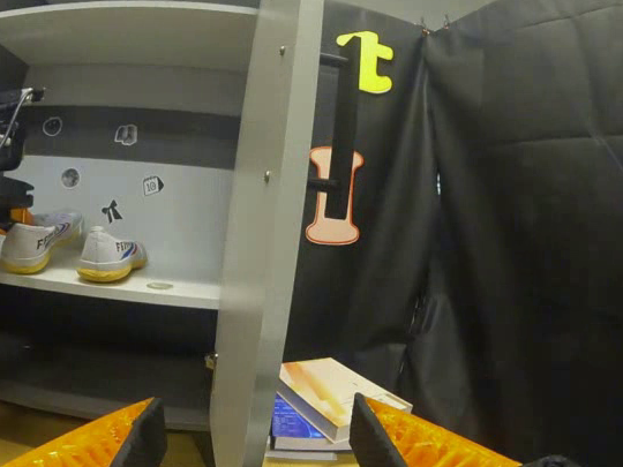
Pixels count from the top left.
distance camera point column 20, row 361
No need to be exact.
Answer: ~429 millimeters
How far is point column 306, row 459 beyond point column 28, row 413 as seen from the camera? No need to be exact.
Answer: ~157 millimeters
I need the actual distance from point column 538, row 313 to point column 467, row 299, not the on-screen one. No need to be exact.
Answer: ~263 millimeters
